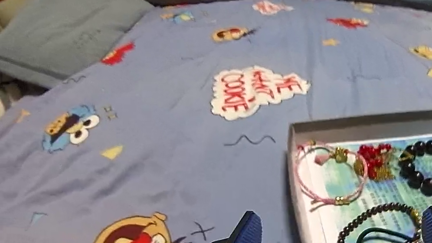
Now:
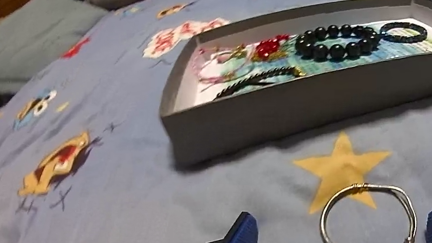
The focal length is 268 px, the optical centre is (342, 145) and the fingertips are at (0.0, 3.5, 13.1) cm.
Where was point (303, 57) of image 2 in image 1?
[409, 184]
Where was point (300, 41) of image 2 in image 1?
[403, 158]
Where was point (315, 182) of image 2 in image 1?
out of view
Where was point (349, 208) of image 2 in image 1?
out of view
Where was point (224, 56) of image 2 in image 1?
[322, 154]
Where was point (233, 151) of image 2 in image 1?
out of view
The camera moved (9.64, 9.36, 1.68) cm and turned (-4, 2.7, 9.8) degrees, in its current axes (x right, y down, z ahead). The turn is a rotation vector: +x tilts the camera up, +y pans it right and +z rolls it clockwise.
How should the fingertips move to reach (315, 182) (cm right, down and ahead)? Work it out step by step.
Match in image 1: out of view, so can't triangulate
Estimated depth: about 13.7 cm
Right of the camera = (x - centre x) * depth / focal length = (315 - 342) * 13.7 / 268 = -1.4 cm
Down from the camera = (y - centre y) * depth / focal length = (182 - 145) * 13.7 / 268 = 1.9 cm
From the fingertips = (right, down, depth) - fingertips = (-1.4, 1.9, 13.7) - (0.0, 3.5, 13.1) = (-1.4, -1.6, 0.6) cm
Between the fingers? maybe
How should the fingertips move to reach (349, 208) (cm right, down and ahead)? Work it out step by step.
Match in image 1: out of view, so can't triangulate
Estimated depth: about 12.9 cm
Right of the camera = (x - centre x) * depth / focal length = (349 - 342) * 12.9 / 268 = 0.3 cm
Down from the camera = (y - centre y) * depth / focal length = (208 - 145) * 12.9 / 268 = 3.0 cm
From the fingertips = (right, down, depth) - fingertips = (0.3, 3.0, 12.9) - (0.0, 3.5, 13.1) = (0.3, -0.5, -0.2) cm
Between the fingers? yes
